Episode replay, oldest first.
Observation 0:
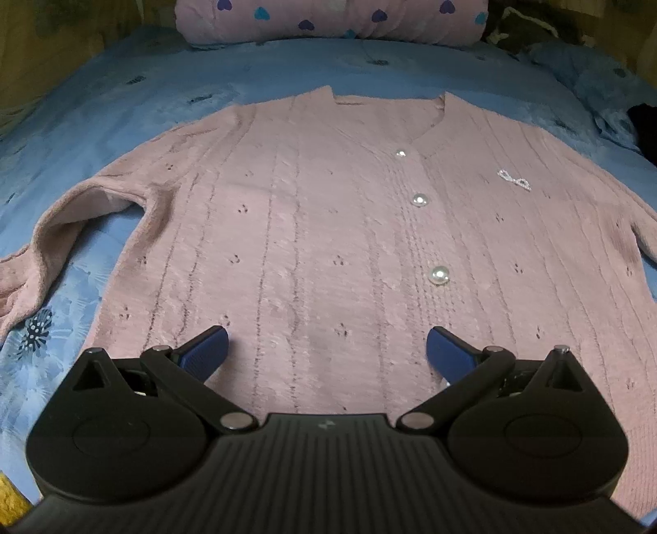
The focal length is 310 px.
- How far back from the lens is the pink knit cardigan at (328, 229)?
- About 21.0 centimetres.
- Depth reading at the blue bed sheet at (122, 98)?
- About 47.7 centimetres.
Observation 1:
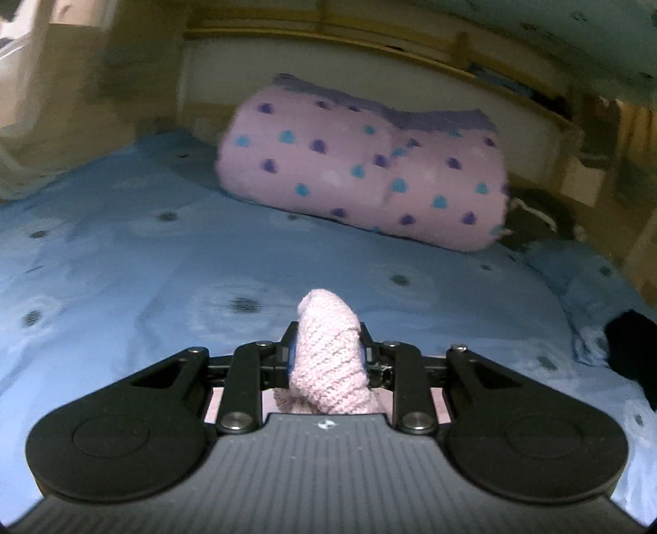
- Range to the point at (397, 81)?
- About 111.7 centimetres.
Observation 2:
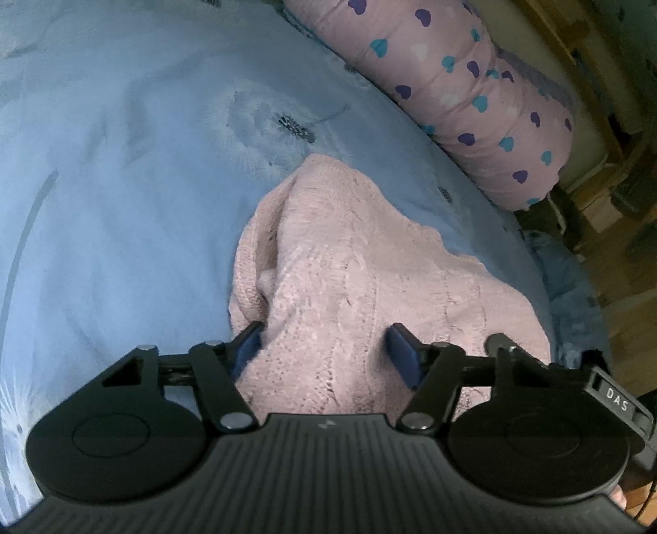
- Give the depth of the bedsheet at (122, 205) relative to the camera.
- About 14.4 centimetres.
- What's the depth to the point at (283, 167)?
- About 25.1 centimetres.
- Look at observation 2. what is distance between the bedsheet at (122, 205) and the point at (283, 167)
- About 14.2 centimetres.
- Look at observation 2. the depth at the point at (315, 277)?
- About 14.6 centimetres.
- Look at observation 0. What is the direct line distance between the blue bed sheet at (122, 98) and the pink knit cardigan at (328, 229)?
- About 60.9 centimetres.
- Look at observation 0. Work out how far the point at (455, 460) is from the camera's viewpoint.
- About 4.5 centimetres.
